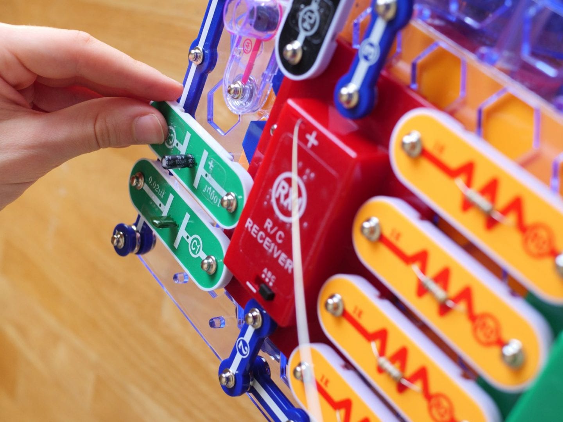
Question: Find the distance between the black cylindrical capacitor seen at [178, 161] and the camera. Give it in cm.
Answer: 30.7 cm

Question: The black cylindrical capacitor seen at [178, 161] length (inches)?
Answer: 0.5 in

